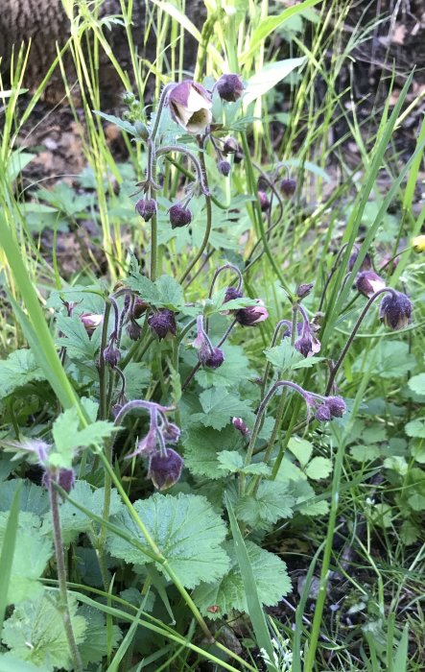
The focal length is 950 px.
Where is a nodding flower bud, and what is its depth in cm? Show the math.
Pixel: (190, 106)
Edge pixels: (180, 82), (201, 132)
Apparent size = √((201 − 180)² + (132 − 82)²) = 54 px
True size ≈ 2.3 cm
Distance = focal length × true size ÷ apparent size = 950 × 2.3 ÷ 54 = 40.5 cm
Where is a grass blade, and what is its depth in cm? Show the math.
Pixel: (250, 588)
Edge pixels: (225, 497), (268, 666)
Apparent size = √((268 − 225)² + (666 − 497)²) = 174 px
True size ≈ 6.4 cm
Distance = focal length × true size ÷ apparent size = 950 × 6.4 ÷ 174 = 34.9 cm
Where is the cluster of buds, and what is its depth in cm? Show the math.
Pixel: (158, 446)
Edge pixels: (148, 402), (169, 487)
Apparent size = √((169 − 148)² + (487 − 402)²) = 88 px
True size ≈ 3.1 cm
Distance = focal length × true size ÷ apparent size = 950 × 3.1 ÷ 88 = 33.5 cm
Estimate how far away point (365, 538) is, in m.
0.480
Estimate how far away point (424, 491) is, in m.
0.475
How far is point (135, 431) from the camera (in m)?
0.478
